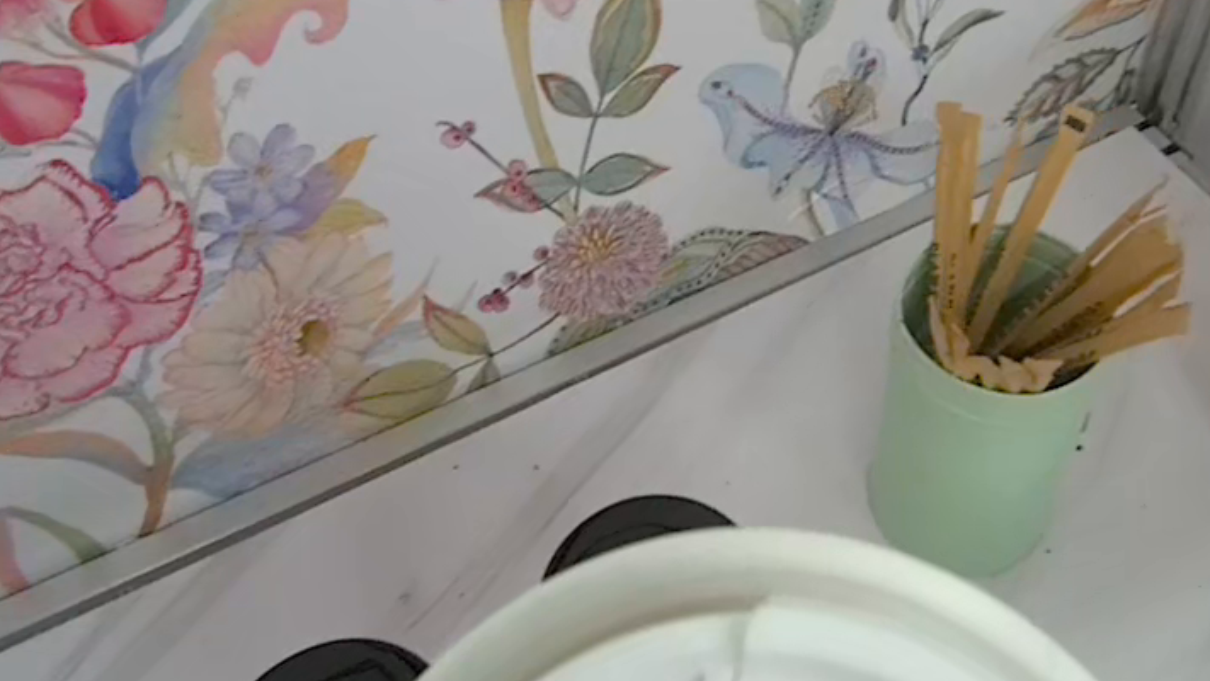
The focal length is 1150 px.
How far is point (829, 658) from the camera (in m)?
0.093
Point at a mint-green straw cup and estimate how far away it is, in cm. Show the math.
Location: (970, 452)
Endpoints: (887, 391), (1071, 457)
Apparent span = √((1071 - 887)² + (457 - 391)²) = 195 px
Real span ≈ 9.4 cm
Depth = focal length × real span / apparent span = 1150 × 9.4 / 195 = 55.4 cm
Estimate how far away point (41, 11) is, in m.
0.463
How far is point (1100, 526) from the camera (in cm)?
65.0
